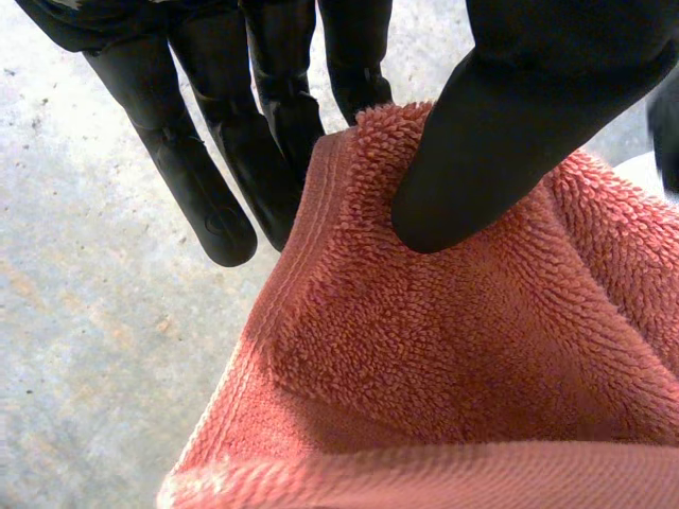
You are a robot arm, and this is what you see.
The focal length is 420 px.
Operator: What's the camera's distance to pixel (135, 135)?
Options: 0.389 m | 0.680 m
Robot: 0.680 m
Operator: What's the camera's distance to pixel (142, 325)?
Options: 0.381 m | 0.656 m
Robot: 0.656 m
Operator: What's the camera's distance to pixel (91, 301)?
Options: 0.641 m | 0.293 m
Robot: 0.641 m
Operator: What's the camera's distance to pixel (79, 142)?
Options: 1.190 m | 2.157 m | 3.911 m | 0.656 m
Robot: 0.656 m
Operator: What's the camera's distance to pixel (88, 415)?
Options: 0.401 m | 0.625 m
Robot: 0.625 m
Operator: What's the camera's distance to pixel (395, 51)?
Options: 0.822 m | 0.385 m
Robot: 0.822 m
